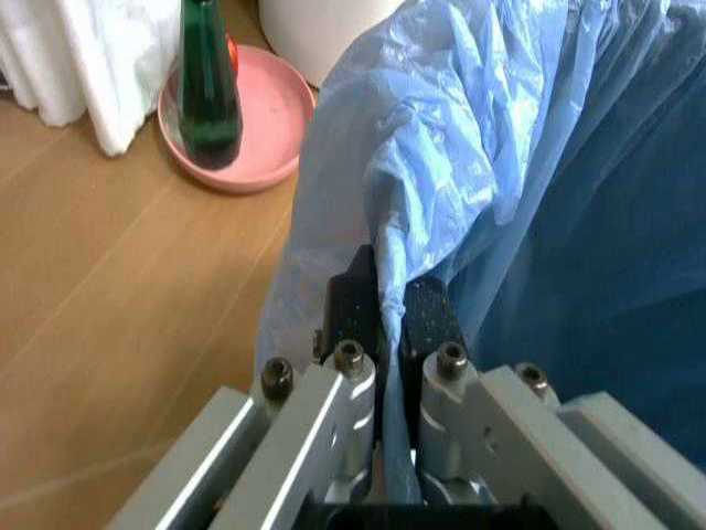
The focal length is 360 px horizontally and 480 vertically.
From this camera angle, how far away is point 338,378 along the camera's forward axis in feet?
0.253

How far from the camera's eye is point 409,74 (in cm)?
12.0

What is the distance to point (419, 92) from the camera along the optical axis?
0.116 meters

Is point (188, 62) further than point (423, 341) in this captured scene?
Yes

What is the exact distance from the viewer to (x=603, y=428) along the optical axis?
0.218 feet

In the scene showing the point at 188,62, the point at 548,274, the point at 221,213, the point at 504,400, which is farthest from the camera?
the point at 221,213

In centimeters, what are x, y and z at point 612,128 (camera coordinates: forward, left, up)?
(18.0, -13.2, 5.2)

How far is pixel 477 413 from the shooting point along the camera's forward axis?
0.077 m

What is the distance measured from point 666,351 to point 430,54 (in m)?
0.201

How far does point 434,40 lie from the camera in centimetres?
12.4

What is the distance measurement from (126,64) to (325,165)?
1.340 ft

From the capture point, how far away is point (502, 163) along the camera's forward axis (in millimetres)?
135

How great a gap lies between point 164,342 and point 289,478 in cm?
37.1

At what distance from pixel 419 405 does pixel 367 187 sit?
5.1 cm

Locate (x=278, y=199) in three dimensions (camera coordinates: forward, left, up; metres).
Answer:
(0.487, 0.098, 0.069)

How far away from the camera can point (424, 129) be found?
11.3 cm

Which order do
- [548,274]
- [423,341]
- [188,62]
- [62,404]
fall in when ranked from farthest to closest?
1. [188,62]
2. [62,404]
3. [548,274]
4. [423,341]

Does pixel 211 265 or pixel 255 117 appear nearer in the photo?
pixel 211 265

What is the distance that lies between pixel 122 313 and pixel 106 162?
165 millimetres

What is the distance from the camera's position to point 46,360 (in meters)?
0.348

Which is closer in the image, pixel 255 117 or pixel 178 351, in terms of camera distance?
pixel 178 351

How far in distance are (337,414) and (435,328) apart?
0.034 metres

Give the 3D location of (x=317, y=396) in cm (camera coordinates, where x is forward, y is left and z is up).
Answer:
(7.5, 0.7, -2.0)
